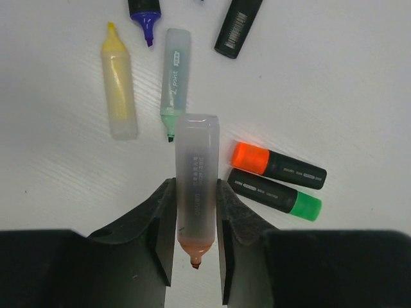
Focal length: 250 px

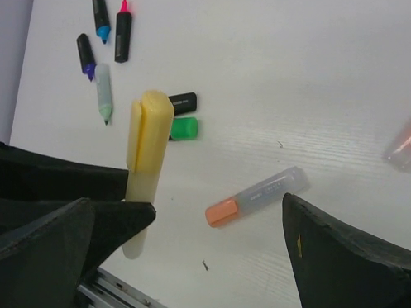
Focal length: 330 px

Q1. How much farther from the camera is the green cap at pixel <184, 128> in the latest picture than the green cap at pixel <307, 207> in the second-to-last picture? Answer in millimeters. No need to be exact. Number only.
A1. 131

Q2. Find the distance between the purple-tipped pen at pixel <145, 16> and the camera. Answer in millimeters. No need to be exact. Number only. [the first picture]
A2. 216

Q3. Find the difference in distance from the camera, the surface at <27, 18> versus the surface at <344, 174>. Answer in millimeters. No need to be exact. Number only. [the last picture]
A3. 435

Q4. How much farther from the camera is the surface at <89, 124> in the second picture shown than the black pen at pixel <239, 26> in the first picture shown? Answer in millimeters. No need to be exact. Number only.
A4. 306

